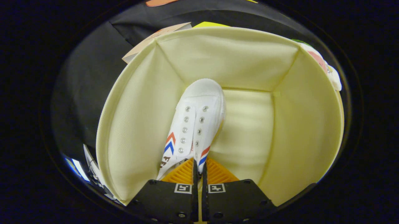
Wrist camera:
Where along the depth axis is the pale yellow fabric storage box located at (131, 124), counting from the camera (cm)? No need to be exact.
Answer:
9 centimetres or so.
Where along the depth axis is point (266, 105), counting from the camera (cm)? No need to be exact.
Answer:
18 centimetres or so.
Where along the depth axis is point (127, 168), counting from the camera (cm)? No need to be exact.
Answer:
7 centimetres or so.
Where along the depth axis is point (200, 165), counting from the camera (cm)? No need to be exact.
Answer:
11 centimetres or so.
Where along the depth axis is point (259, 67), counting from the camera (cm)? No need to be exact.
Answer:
13 centimetres or so.
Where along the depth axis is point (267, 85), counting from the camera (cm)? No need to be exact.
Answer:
16 centimetres or so.
